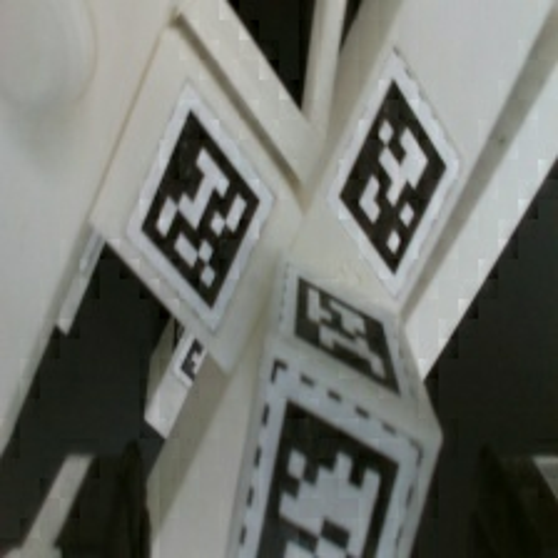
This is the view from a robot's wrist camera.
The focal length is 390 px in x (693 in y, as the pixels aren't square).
[request] Can you tell how far pixel x=399, y=477 is from the camera? Answer in cm. Answer in JSON.
[reply] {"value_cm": 7.3}
[request] Looking at this photo, what's the depth of pixel x=526, y=275? Answer in cm. Answer in JSON.
[reply] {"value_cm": 22.5}
[request] What's the camera's distance to pixel x=437, y=290? Answer in cm. Answer in JSON.
[reply] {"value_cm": 19.0}
[request] Who's farther from the camera here, pixel x=282, y=307 or pixel x=210, y=292? Answer in JSON.
[reply] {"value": "pixel x=210, y=292"}
[request] How far away from the viewer does pixel x=285, y=287 sit? Answer in cm. Answer in JSON.
[reply] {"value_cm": 9.0}
